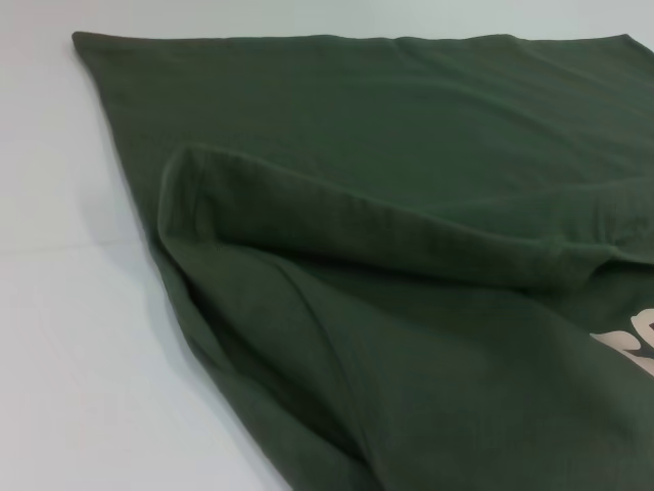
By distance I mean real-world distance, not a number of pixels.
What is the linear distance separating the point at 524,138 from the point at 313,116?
14.3 centimetres

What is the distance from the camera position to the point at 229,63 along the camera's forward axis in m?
0.426

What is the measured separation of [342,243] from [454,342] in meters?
0.063

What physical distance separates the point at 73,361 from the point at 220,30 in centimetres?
31.8

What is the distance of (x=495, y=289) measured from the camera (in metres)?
0.293

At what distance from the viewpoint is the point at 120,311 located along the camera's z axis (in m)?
0.248

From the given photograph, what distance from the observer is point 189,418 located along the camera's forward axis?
21.7cm

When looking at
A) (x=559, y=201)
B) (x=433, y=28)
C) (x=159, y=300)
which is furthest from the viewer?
(x=433, y=28)

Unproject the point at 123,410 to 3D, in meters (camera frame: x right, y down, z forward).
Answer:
(-0.067, 0.055, 0.215)

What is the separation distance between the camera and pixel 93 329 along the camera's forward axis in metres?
0.239

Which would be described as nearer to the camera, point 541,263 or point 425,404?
point 425,404

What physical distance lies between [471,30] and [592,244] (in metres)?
0.309

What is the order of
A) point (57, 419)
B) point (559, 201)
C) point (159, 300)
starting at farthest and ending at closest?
1. point (559, 201)
2. point (159, 300)
3. point (57, 419)

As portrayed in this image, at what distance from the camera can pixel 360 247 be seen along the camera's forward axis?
10.83 inches

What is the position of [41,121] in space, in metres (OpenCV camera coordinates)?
(-0.149, -0.069, 0.337)

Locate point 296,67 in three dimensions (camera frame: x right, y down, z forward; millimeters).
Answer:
(-16, -129, 441)

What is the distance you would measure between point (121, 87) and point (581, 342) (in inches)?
11.42

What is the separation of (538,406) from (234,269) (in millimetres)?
133

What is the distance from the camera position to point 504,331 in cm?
27.3

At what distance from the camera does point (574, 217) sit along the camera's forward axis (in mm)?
345

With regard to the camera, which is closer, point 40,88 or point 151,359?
point 151,359

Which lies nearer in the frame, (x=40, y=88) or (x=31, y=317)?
(x=31, y=317)

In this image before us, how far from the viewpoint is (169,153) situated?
0.332 meters
